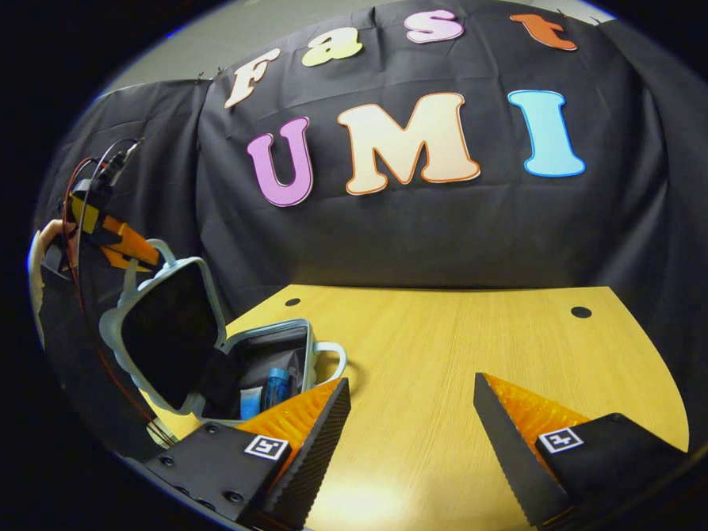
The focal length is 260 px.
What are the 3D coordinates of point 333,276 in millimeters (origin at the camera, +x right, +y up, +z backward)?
(-73, -42, -891)

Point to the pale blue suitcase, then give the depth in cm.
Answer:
[251,353], 55.4 cm

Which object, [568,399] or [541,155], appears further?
[541,155]

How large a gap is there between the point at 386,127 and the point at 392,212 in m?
0.295

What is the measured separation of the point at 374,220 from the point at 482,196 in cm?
31.3

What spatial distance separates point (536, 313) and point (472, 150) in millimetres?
502

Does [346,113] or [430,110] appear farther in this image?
[346,113]

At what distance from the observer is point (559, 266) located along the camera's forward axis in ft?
1.784

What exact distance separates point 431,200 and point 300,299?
554 mm

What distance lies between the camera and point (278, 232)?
3.040 ft

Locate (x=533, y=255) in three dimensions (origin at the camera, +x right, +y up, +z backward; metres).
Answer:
(0.478, 0.035, -0.566)

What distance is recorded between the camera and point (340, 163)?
2.392 ft

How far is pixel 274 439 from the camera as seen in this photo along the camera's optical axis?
0.247ft

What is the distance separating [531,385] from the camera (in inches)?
11.80

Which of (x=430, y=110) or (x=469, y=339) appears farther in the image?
(x=430, y=110)

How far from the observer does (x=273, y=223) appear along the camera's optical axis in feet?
3.034

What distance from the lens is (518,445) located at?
0.199 feet

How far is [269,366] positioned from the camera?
49.9 cm
